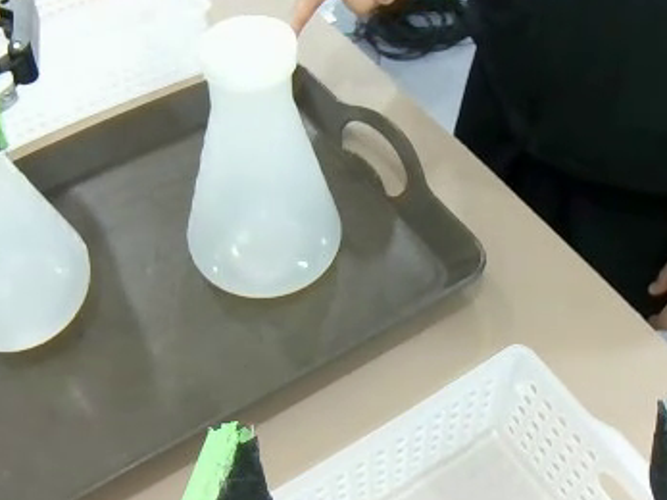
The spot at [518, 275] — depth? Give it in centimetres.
approx. 47.9 centimetres
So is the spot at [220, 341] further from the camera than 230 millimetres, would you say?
yes
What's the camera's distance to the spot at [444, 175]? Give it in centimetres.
approx. 53.9 centimetres
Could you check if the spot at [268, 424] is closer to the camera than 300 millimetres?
no
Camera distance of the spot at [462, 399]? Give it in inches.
approx. 13.9 inches
